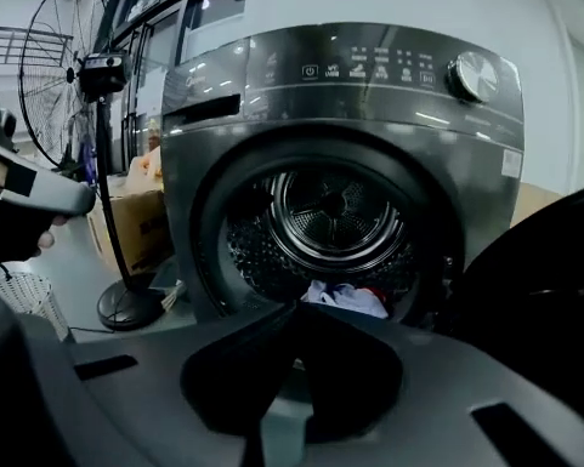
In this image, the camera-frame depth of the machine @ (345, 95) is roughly 16.3 cm.
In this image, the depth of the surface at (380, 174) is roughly 19.8 cm.
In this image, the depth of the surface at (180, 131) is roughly 25.3 cm.
